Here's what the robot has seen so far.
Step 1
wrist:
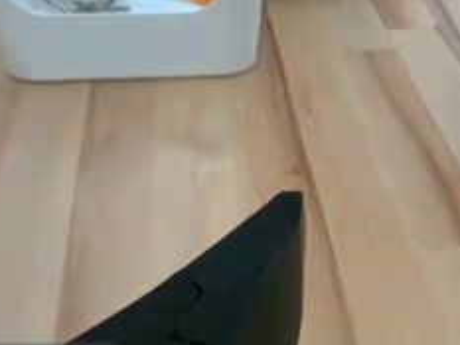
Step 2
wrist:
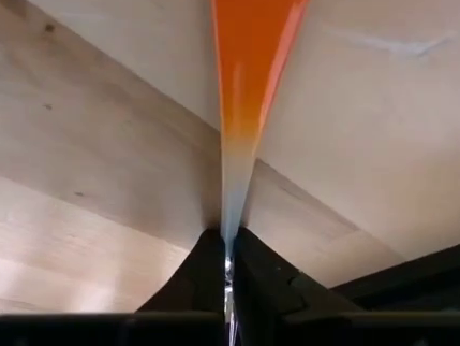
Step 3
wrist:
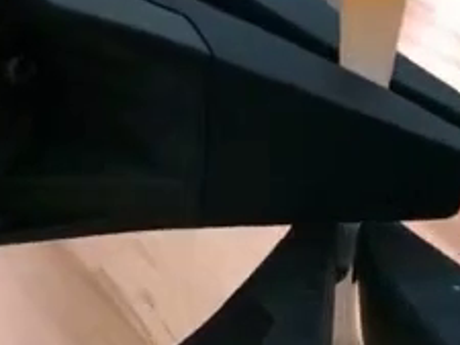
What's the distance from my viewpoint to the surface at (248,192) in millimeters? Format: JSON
{"answer_mm": 95}
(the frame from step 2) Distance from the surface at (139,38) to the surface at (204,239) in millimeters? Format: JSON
{"answer_mm": 56}
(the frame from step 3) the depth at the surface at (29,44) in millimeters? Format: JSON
{"answer_mm": 97}
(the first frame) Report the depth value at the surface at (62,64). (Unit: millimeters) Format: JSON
{"answer_mm": 461}
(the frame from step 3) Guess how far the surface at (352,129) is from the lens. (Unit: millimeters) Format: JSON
{"answer_mm": 86}
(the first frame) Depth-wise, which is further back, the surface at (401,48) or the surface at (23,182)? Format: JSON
{"answer": "surface at (401,48)"}
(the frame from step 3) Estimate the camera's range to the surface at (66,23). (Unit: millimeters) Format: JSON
{"answer_mm": 86}
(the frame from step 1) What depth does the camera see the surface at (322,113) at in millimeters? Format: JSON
{"answer_mm": 432}
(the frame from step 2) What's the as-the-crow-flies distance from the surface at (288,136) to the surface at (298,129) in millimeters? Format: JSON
{"answer_mm": 3}
